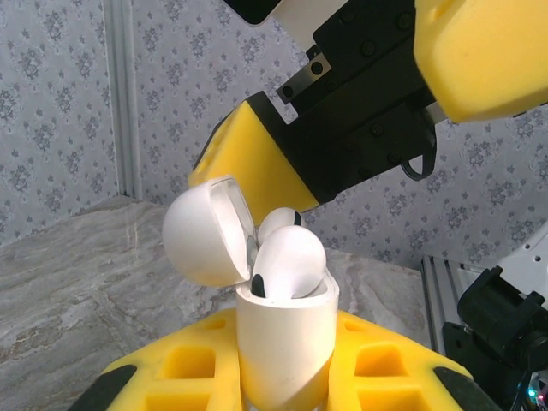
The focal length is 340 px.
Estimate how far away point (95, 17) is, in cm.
68.7
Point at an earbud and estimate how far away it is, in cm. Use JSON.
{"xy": [289, 263], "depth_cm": 6.7}
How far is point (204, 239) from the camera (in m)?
0.06
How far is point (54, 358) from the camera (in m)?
0.39
